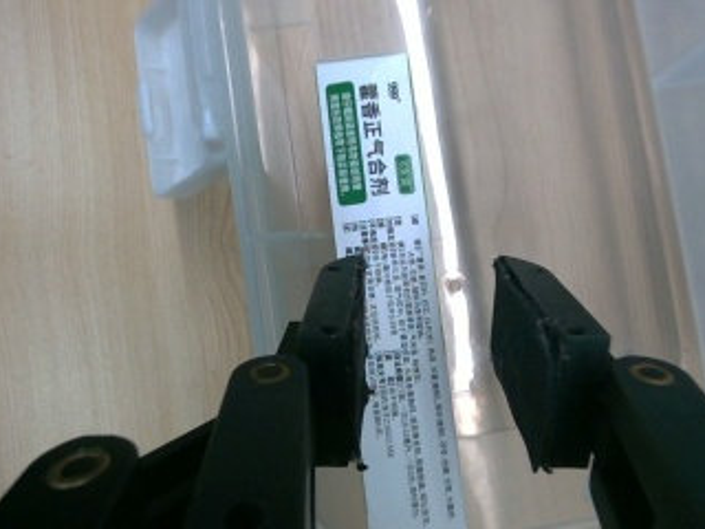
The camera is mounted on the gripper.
point (386,318) depth (from camera):
13.3 centimetres
depth at the box near (386,252):
13.5 centimetres
point (659,208) distance from lens:
23.0 centimetres
3D dist point (659,208) to point (545,91):
8.3 centimetres
point (413,38) range from camera:
24.0 centimetres
depth to point (287,124):
23.8 centimetres
